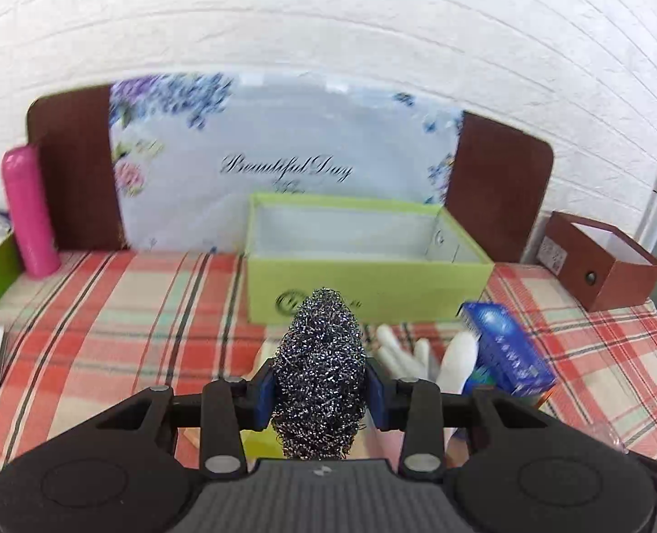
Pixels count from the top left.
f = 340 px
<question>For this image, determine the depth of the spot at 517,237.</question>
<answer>0.554 metres</answer>
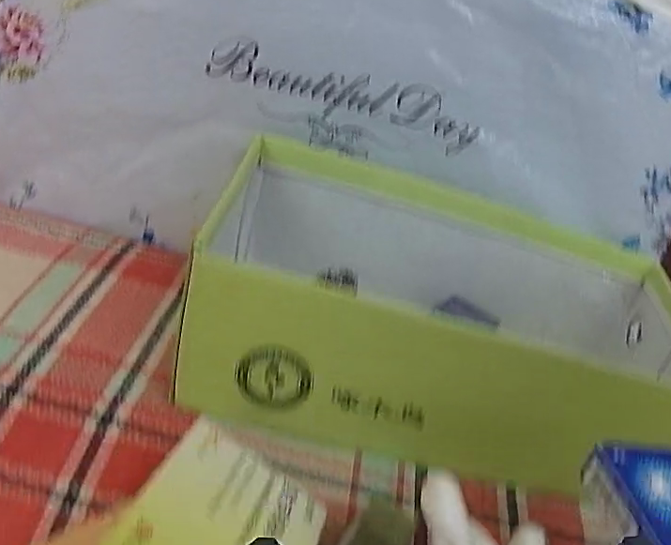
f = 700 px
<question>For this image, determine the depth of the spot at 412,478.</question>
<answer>0.330 metres</answer>
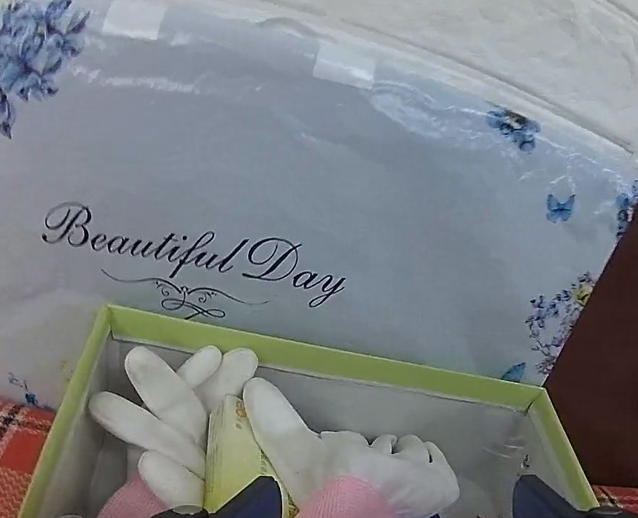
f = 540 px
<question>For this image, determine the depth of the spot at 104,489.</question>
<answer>0.250 metres</answer>
